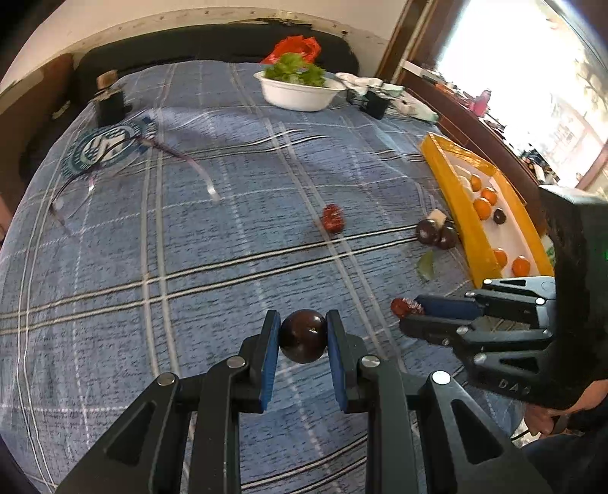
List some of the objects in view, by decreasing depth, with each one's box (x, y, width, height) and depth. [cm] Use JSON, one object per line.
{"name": "orange fruit", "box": [470, 174, 12, 18], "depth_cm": 32.1}
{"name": "green leaf", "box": [300, 63, 25, 24], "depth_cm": 31.7}
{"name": "orange fruit", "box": [480, 187, 18, 19], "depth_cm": 31.5}
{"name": "dark brown chestnut", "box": [493, 208, 14, 17], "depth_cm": 29.9}
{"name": "white bowl", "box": [254, 71, 92, 40], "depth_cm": 29.6}
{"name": "green leafy vegetable", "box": [264, 53, 61, 34], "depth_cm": 28.9}
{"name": "green leaf", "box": [277, 53, 29, 20], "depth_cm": 28.6}
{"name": "orange fruit", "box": [473, 198, 19, 22], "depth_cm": 28.0}
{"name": "dark brown chestnut", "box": [437, 225, 21, 25], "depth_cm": 23.0}
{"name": "dark brown chestnut", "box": [415, 219, 25, 26], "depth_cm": 22.7}
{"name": "orange fruit", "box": [494, 248, 14, 21], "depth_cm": 22.1}
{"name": "green leaf", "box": [416, 250, 19, 32], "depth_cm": 21.9}

